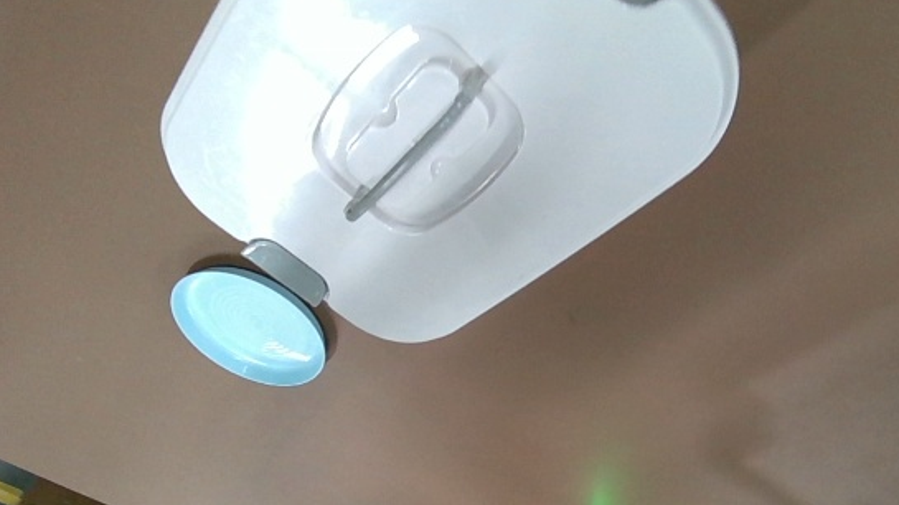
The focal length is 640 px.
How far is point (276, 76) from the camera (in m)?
0.359
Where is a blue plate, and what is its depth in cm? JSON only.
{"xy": [235, 312], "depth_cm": 75.0}
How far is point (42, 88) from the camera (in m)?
0.572
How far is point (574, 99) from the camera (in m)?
0.341
